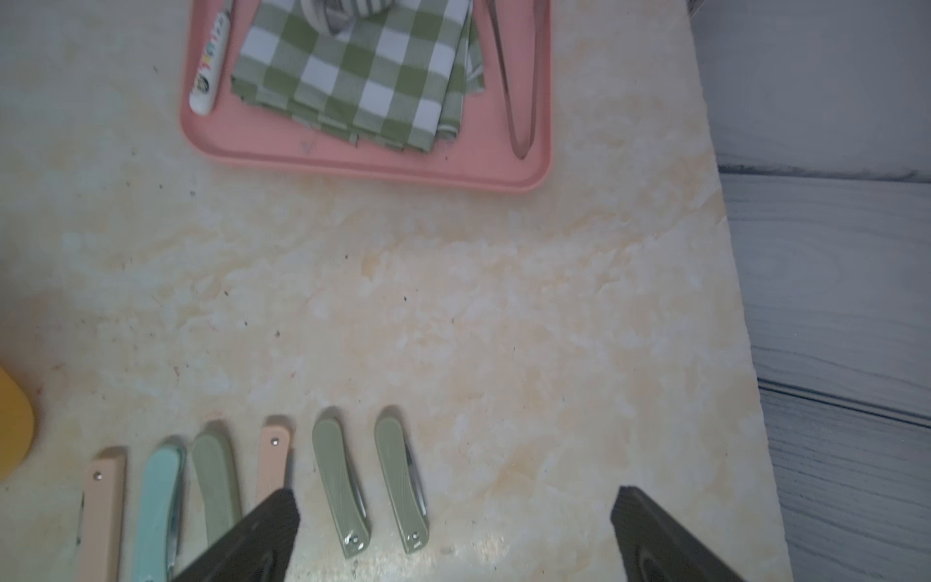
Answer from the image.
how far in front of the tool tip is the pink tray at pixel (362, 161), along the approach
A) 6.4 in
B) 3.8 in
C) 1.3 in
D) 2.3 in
A
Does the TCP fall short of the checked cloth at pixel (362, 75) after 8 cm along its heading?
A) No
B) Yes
B
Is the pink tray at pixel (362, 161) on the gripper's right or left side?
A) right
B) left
B
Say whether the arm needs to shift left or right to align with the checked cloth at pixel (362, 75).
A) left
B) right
A
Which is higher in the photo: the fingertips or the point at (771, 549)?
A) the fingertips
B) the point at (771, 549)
A
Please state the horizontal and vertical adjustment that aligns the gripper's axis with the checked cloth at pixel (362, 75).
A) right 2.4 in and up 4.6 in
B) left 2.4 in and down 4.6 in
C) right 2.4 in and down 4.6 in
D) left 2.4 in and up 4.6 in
D
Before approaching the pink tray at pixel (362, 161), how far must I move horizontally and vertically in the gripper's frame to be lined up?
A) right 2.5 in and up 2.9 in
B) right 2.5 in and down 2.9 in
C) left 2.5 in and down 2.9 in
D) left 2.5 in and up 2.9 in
D
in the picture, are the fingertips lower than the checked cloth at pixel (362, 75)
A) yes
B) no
A
